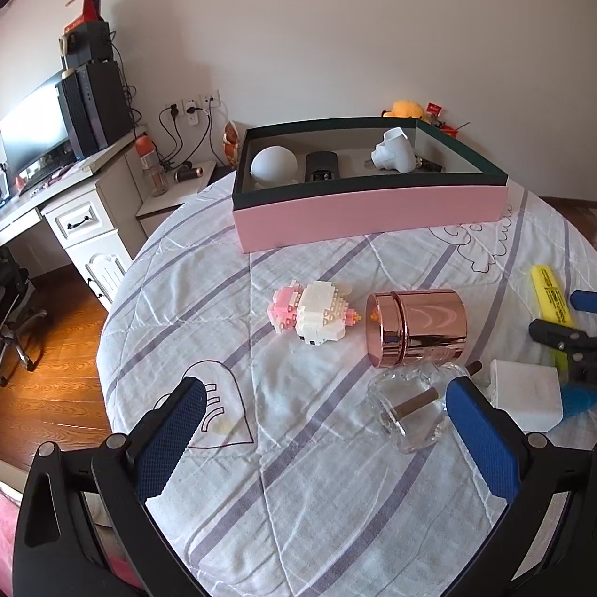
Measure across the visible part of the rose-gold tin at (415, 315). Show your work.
Actual size ≈ 4.0 cm
Edge pixels: (414, 290), (418, 361)
Apparent size = √((418 - 414)² + (361 - 290)²) = 71 px
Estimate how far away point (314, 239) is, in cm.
26.1
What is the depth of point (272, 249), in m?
0.26
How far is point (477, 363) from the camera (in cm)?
15.6
